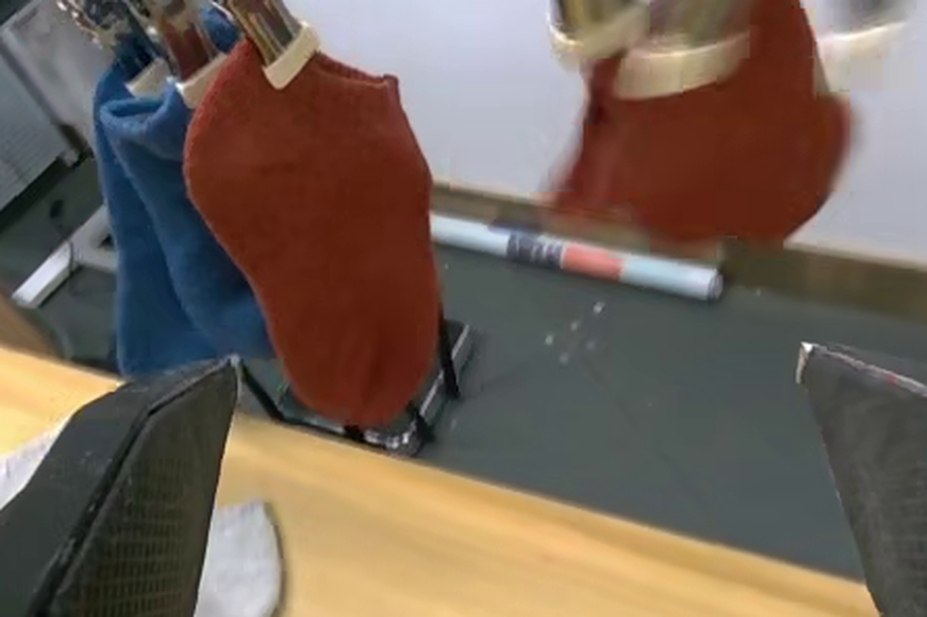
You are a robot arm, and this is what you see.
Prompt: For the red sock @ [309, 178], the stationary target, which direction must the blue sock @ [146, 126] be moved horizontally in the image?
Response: right

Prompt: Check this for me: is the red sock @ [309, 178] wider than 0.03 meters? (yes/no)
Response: yes

